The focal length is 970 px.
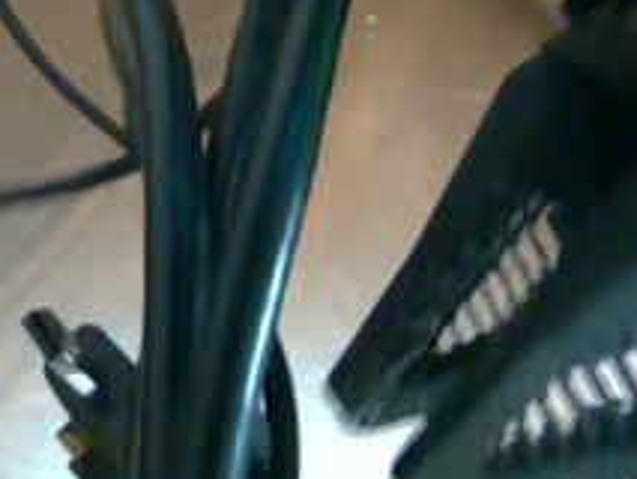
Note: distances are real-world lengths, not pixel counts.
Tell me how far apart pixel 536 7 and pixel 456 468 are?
2.332 feet

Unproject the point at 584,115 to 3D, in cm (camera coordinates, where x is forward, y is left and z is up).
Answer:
(19.0, -4.9, 2.4)

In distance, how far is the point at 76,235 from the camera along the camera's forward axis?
36.8 cm

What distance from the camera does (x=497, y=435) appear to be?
0.17 meters

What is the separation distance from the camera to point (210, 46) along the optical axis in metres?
0.48

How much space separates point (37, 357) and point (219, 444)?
27.3 centimetres

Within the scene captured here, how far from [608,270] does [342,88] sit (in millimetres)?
404

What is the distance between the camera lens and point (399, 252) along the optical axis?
1.737 feet

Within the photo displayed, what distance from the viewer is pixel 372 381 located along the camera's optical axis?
7.58 inches

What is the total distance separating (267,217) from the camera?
3.20 inches

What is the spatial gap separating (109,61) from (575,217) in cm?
27.6

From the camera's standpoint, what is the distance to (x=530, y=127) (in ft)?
0.62

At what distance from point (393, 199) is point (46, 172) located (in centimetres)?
23.0

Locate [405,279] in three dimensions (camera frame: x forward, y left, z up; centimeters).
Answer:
(19.5, -1.6, -0.8)

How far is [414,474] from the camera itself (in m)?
0.17

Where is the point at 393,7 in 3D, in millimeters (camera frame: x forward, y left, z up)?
(637, -46, 150)

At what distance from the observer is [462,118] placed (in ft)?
2.12

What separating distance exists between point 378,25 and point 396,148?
92mm
